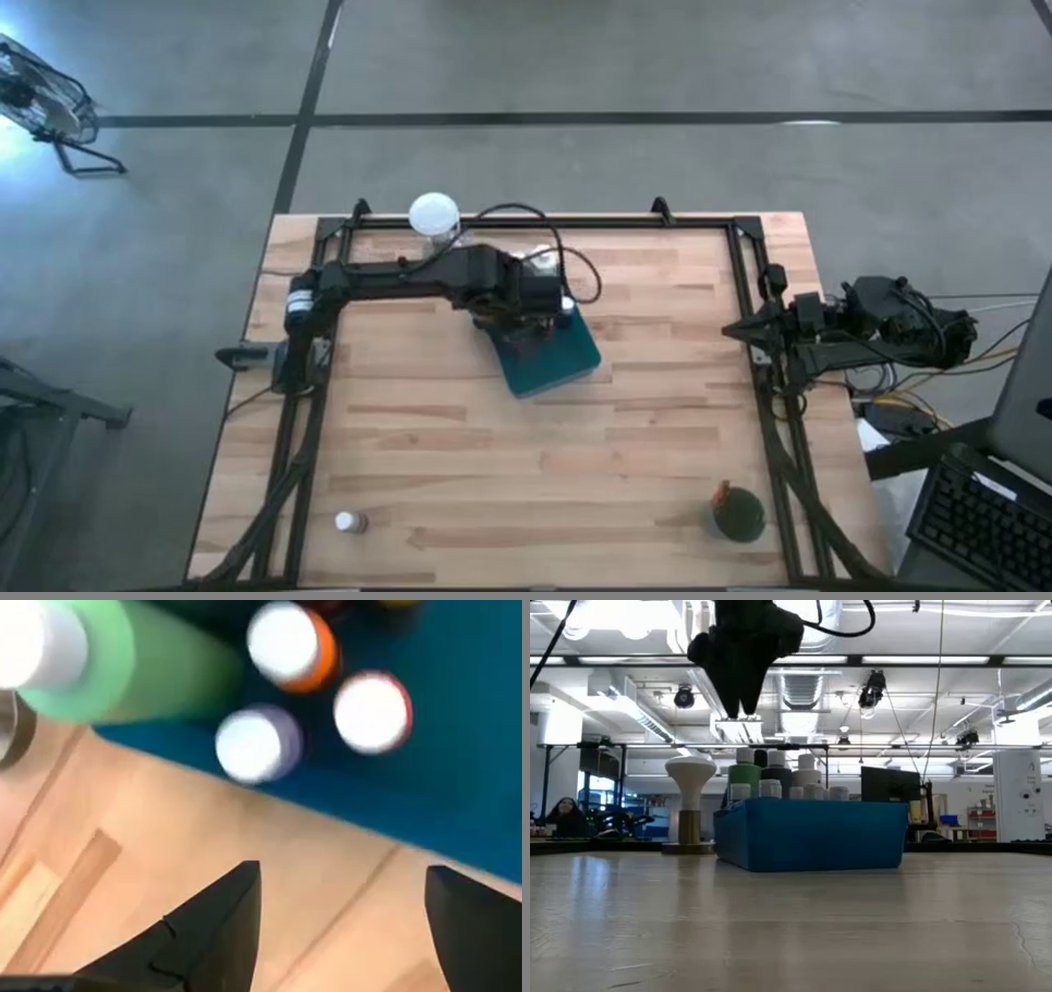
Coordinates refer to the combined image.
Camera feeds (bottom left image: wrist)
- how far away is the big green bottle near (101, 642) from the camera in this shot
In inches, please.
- Around 5.9 in.
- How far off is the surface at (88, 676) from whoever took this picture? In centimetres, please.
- 15.1 cm from the camera.
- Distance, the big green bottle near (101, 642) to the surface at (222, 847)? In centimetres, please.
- Close to 17.9 cm.
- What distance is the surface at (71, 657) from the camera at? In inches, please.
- The depth is 5.5 in.
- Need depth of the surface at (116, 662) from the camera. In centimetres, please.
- The camera is 15.2 cm from the surface at (116, 662).
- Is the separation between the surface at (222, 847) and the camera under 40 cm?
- yep
